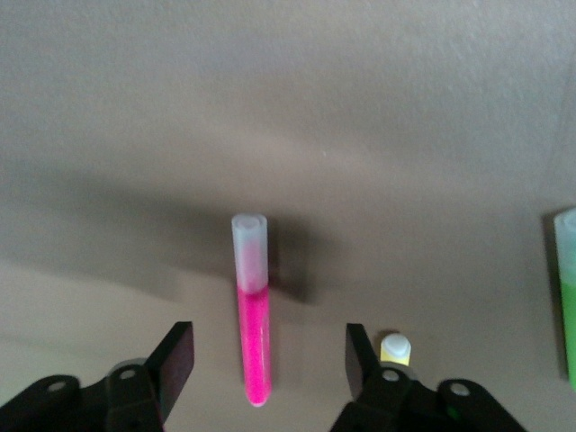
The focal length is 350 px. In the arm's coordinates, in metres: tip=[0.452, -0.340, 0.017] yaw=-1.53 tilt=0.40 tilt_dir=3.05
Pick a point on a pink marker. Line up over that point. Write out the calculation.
Pink marker: pixel (253, 311)
Spot straight below the gripper: (273, 316)
Gap right in the image ≈ -0.009 m
Gap up in the image ≈ 0.010 m
Image right, in the arm's axes = (cos(yaw), sin(yaw)) = (cos(-1.53), sin(-1.53)) = (0.041, -0.999)
Image up, in the arm's axes = (-sin(yaw), cos(yaw)) = (0.999, 0.041)
Move = gap right × image right + gap up × image up = -0.009 × (0.041, -0.999) + 0.010 × (0.999, 0.041) = (0.010, 0.009) m
New position = tip + move = (0.452, -0.340) + (0.010, 0.009) = (0.462, -0.331) m
Length of the move = √(0.010² + 0.009²) = 0.013 m
Lined up before moving (within 0.02 m)? 0.013 < 0.02, so yes
